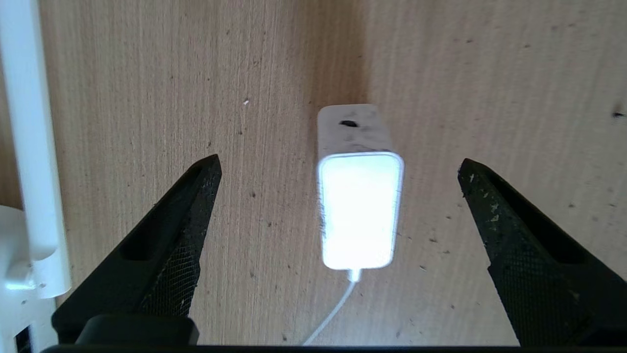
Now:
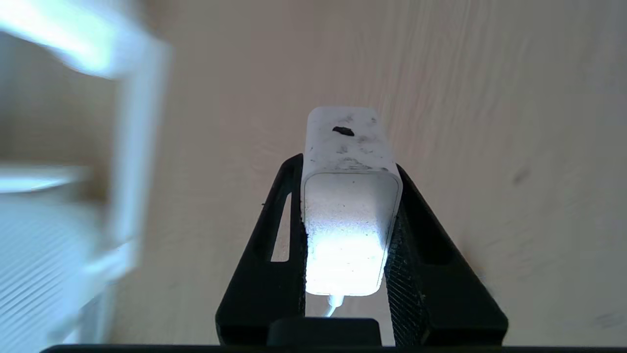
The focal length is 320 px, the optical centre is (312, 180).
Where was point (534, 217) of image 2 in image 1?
[608, 172]
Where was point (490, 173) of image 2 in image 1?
[553, 118]
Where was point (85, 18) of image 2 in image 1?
out of view
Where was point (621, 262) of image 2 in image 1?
out of view
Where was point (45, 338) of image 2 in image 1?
out of view
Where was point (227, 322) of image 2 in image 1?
on the gripper
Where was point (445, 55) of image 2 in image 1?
out of view
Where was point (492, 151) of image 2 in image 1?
[558, 86]
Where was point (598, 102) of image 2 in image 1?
out of view
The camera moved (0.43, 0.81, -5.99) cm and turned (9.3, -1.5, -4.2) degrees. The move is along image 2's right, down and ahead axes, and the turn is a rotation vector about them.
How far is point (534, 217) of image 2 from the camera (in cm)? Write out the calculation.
Match in image 1: (608, 172)
Lens distortion: small
With the camera's turn undone = (608, 172) rotated by (-9.3, 1.5, 4.2) degrees = (626, 248)
Shift in x = 626 - 534 = 92 px
Pixels from centre = 626 - 312 = 314 px
Depth = (focal length · move right - pixels from centre · move ahead) / shift = (320 · 0.43 - 314 · (-5.99)) / 92 = (137.6 - (-1880.86)) / 92 = 2018.46 / 92 = 21.9 cm
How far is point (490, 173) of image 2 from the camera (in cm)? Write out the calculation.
Match in image 1: (553, 118)
Lens distortion: small
With the camera's turn undone = (553, 118) rotated by (-9.3, 1.5, 4.2) degrees = (565, 188)
Shift in x = 565 - 490 = 75 px
Pixels from centre = 565 - 312 = 253 px
Depth = (focal length · move right - pixels from centre · move ahead) / shift = (320 · 0.43 - 253 · (-5.99)) / 75 = (137.6 - (-1515.47)) / 75 = 1653.07 / 75 = 22.0 cm
